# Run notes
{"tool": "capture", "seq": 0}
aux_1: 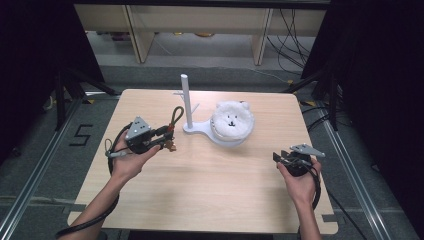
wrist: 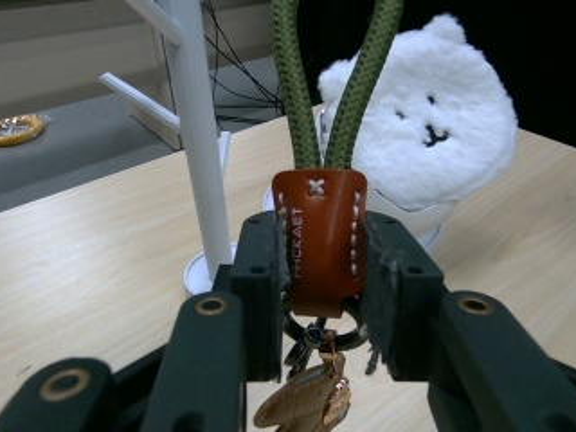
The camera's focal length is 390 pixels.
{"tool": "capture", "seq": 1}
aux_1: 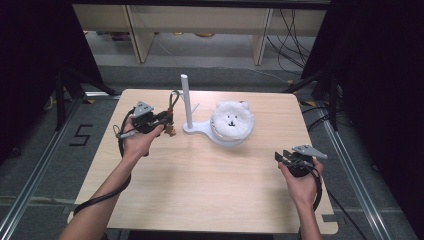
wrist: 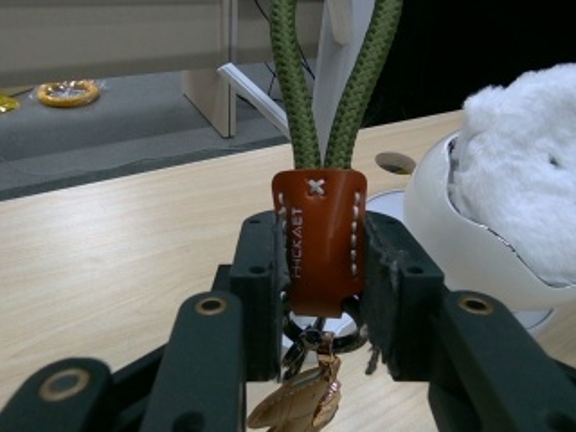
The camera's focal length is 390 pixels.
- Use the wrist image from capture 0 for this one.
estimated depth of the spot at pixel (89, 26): 131 centimeters.
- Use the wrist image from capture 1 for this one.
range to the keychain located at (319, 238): 10 centimeters.
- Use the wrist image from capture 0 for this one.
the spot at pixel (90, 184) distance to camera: 43 centimeters.
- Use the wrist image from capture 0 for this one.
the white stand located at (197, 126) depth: 22 centimeters.
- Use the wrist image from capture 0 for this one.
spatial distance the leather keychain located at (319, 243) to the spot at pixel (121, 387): 5 centimeters.
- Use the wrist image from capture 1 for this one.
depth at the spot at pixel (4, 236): 30 centimeters.
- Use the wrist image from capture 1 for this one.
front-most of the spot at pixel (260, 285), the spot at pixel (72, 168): The spot at pixel (260, 285).
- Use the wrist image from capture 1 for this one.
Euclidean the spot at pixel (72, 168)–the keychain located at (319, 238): 161 centimeters.
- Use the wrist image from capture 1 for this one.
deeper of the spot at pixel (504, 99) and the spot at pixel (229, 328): The spot at pixel (504, 99).
